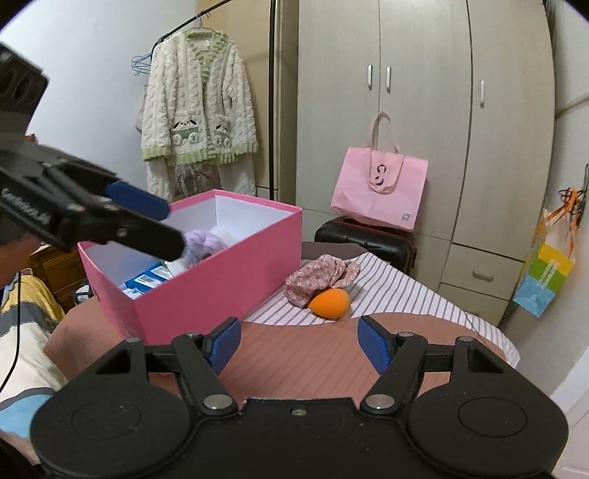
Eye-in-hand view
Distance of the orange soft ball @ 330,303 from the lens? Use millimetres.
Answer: About 349 mm from the camera.
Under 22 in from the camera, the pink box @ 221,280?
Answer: yes
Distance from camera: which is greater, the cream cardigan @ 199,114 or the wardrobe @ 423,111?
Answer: The cream cardigan, it's more distant.
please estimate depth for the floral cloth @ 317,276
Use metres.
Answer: About 0.350 m.
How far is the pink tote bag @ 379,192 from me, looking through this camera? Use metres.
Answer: Roughly 0.903 m.
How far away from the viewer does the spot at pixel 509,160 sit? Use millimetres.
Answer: Maybe 716 mm.
